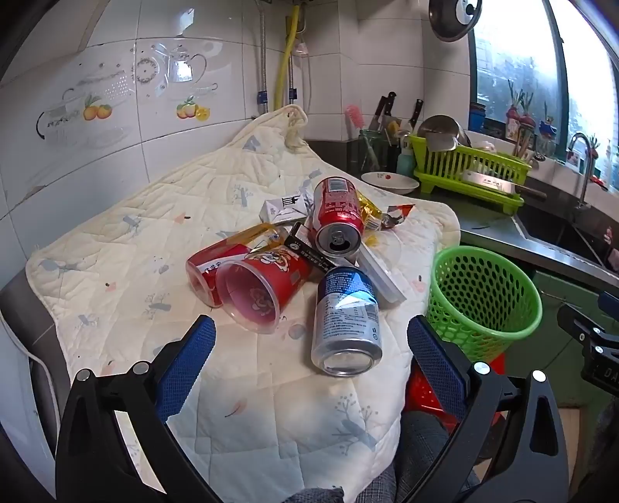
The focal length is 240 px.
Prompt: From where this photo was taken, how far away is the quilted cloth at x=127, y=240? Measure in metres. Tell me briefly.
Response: Roughly 0.362 m.

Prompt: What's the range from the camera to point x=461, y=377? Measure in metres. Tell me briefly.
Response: 0.061 m.

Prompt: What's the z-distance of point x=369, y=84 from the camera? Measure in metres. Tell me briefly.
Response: 0.838 m, roughly.

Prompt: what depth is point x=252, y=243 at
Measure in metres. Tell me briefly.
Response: Approximately 0.318 m.

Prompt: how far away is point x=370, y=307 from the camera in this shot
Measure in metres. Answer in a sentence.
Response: Its depth is about 0.228 m.

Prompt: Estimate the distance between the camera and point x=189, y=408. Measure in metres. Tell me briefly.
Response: Maybe 0.173 m.

